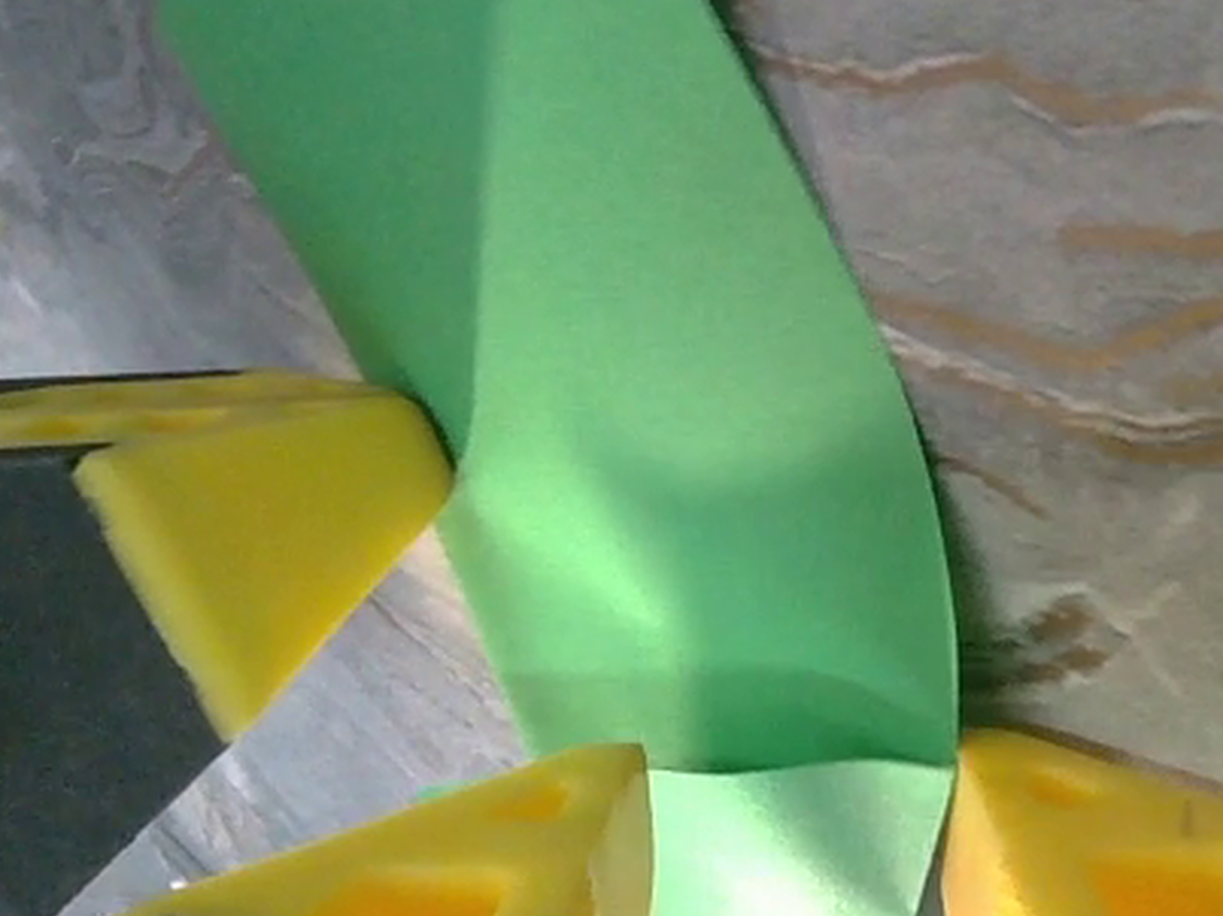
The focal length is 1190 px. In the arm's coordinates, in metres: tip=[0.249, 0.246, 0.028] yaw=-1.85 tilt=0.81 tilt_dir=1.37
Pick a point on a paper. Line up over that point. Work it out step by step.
Paper: pixel (438, 22)
Spot straight below the gripper: (902, 709)
Offset right in the image ≈ -0.055 m
Offset up in the image ≈ 0.050 m
Image right, in the arm's axes = (cos(yaw), sin(yaw)) = (cos(-1.85), sin(-1.85)) = (-0.276, -0.961)
Image up, in the arm's axes = (-sin(yaw), cos(yaw)) = (0.961, -0.276)
Move = offset right × image right + offset up × image up = -0.055 × (-0.276, -0.961) + 0.050 × (0.961, -0.276) = (0.063, 0.039) m
Target = tip + move = (0.249, 0.246) + (0.063, 0.039) = (0.312, 0.285) m
Length of the move = √(0.063² + 0.039²) = 0.074 m
Lined up before moving (within 0.02 m)? 0.074 ≥ 0.02, so no
